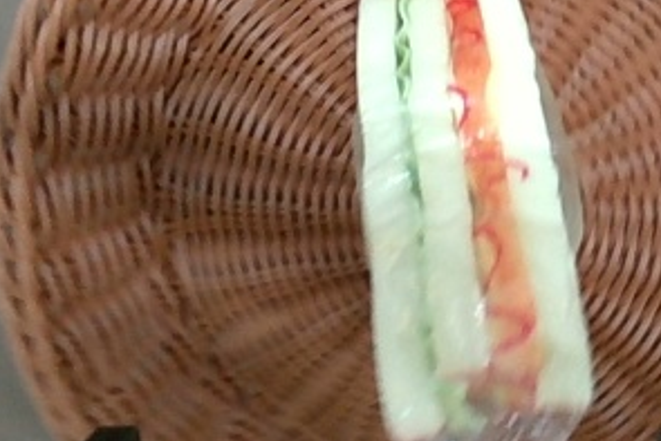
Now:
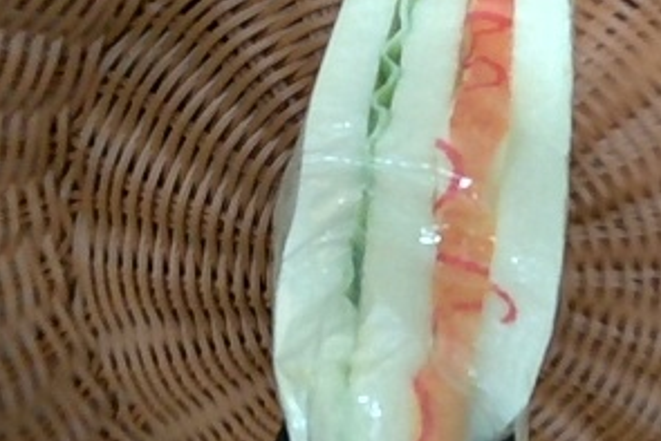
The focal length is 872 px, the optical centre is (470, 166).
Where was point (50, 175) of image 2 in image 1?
[145, 215]
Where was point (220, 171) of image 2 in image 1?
[283, 170]
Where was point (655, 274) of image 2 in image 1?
[657, 157]
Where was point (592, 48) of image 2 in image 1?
out of view
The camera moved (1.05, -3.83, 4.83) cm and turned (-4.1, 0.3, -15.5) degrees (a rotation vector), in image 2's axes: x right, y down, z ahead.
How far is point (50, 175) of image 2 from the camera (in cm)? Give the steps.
In image 1: (145, 215)
Lens distortion: small
Without the rotation = (145, 215) rotated by (4.1, -0.3, 15.5) degrees = (146, 64)
Disparity in y = 64 - 175 = -111 px
Pixels from centre = 64 - 166 = -102 px
Depth = (focal length · move down - pixels from centre · move ahead) / disparity = (872 · (-3.83) - (-102) · 4.83) / (-111) = (-3339.76 - (-492.66)) / (-111) = -2847.1 / (-111) = 25.6 cm
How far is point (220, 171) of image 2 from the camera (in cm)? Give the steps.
In image 1: (283, 170)
Lens distortion: small
Without the rotation = (283, 170) rotated by (4.1, -0.3, 15.5) degrees = (292, 57)
Disparity in y = 57 - 171 = -114 px
Pixels from centre = 57 - 166 = -109 px
Depth = (focal length · move down - pixels from centre · move ahead) / disparity = (872 · (-3.83) - (-109) · 4.83) / (-114) = (-3339.76 - (-526.47)) / (-114) = -2813.29 / (-114) = 24.7 cm
